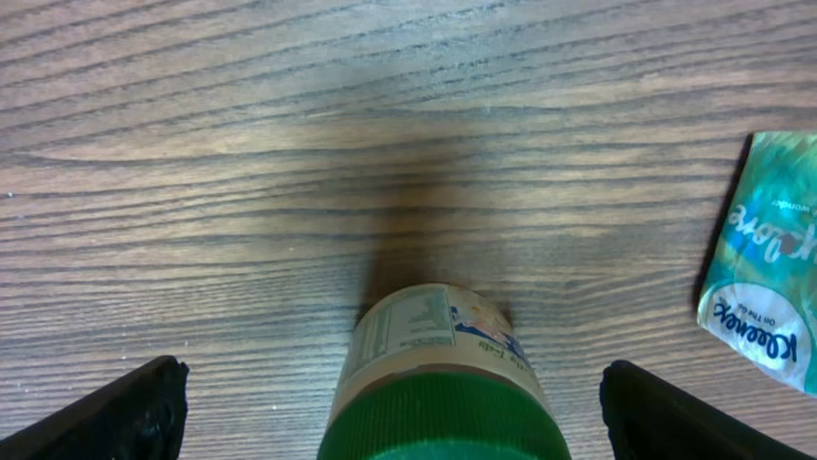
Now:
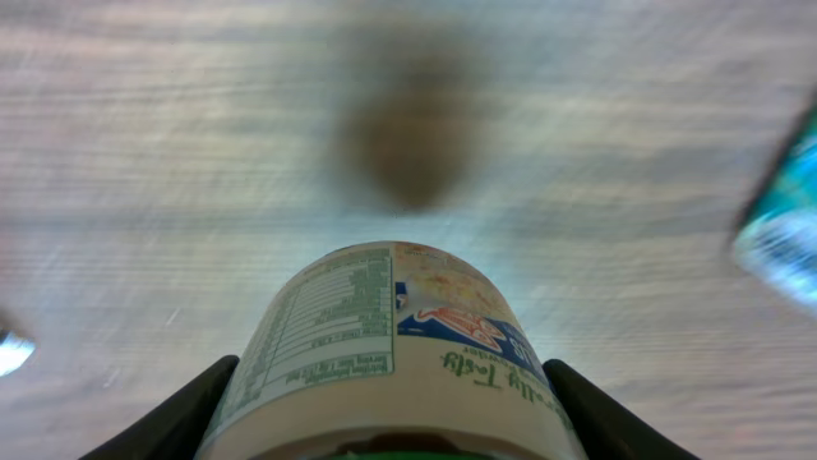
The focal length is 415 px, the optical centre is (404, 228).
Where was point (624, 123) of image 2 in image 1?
[570, 209]
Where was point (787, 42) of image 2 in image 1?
[697, 132]
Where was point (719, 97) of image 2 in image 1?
[650, 180]
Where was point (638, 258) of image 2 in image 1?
[606, 334]
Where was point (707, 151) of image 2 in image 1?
[651, 228]
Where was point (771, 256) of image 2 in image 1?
[727, 324]
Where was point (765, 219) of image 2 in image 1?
[713, 290]
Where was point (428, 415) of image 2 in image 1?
moved
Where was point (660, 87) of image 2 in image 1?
[596, 175]
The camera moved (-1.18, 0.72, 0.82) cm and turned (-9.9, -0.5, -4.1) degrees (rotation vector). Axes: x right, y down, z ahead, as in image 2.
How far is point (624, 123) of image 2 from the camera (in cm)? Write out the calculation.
Match in image 1: (570, 209)
Lens distortion: small
Without the rotation = (570, 209) rotated by (9.9, 0.5, 4.1) degrees = (581, 148)
Parallax in x = 581 − 624 = -43 px
Pixels from centre = 581 − 404 = 177 px
Depth = (focal length × move right − pixels from centre × move ahead) ÷ parallax = (415 × (-1.18) − 177 × 0.82) ÷ (-43) = (-489.7 − 145.14) ÷ (-43) = -634.84 ÷ (-43) = 14.8 cm
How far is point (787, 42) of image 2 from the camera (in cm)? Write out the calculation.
Match in image 1: (697, 132)
Lens distortion: small
Without the rotation = (697, 132) rotated by (9.9, 0.5, 4.1) degrees = (727, 75)
Parallax in x = 727 − 787 = -60 px
Pixels from centre = 727 − 404 = 323 px
Depth = (focal length × move right − pixels from centre × move ahead) ÷ parallax = (415 × (-1.18) − 323 × 0.82) ÷ (-60) = (-489.7 − 264.86) ÷ (-60) = -754.56 ÷ (-60) = 12.6 cm
